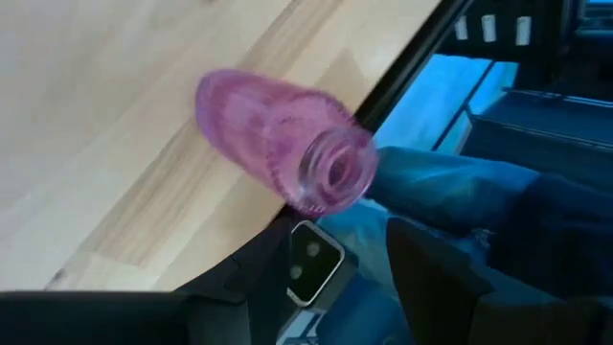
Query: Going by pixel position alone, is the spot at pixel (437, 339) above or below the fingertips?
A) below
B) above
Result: A
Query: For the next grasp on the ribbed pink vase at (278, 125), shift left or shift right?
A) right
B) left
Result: B
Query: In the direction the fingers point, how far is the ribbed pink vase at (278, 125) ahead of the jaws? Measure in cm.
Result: 1.6 centimetres
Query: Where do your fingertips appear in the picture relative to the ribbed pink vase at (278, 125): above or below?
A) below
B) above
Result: A
